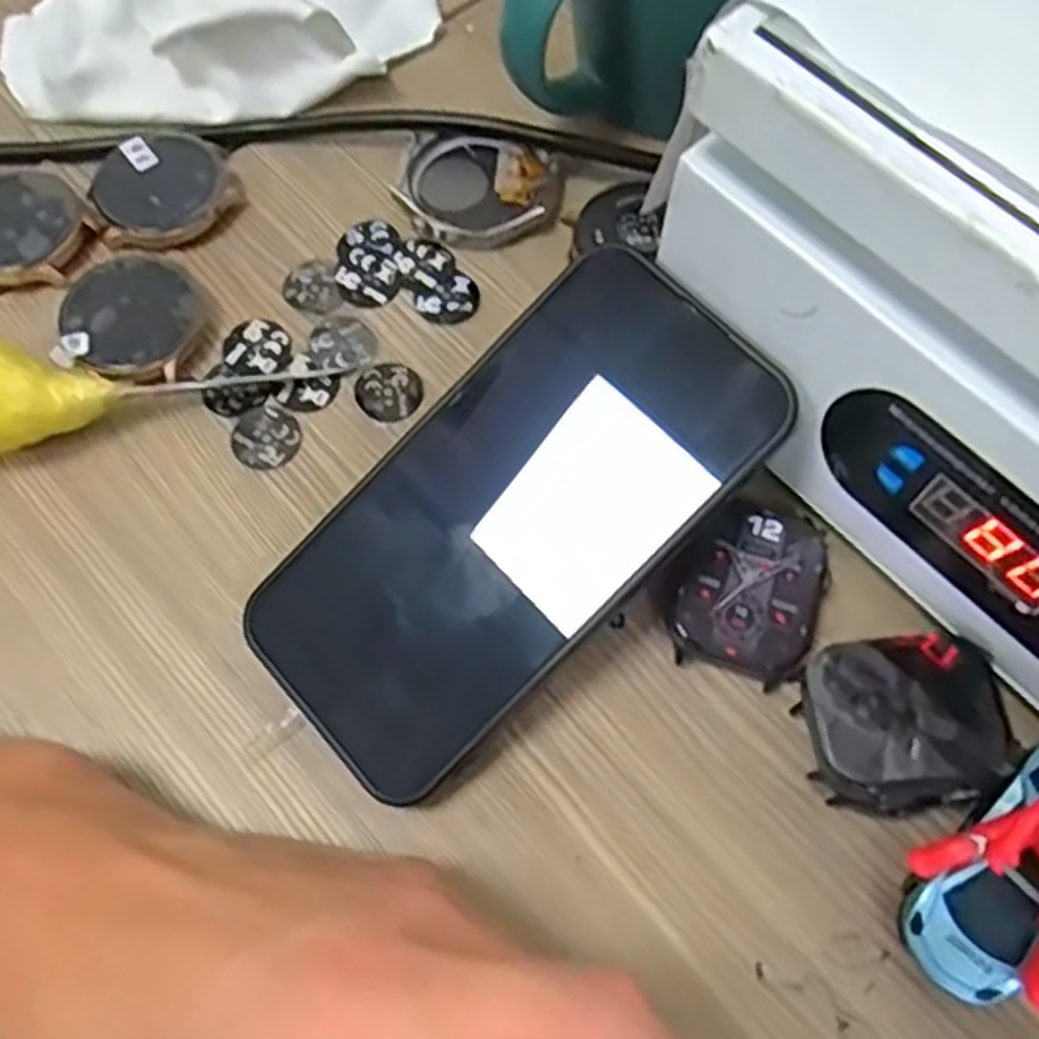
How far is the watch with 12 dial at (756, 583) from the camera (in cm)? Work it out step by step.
Opposite edges: (769, 510), (725, 669)
True size ≈ 4.6 cm
Apparent size = sqrt((769 - 725)^2 + (669 - 510)^2) = 165 px
Focal length ≈ 950 px
Depth = focal length * true size / apparent size = 950 * 4.6 / 165 = 26.5 cm
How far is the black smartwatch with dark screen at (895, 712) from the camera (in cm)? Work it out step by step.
Opposite edges: (803, 719), (1009, 721)
True size ≈ 5.3 cm
Apparent size = sqrt((1009 - 803)^2 + (721 - 719)^2) = 206 px
Depth = focal length * true size / apparent size = 950 * 5.3 / 206 = 24.4 cm
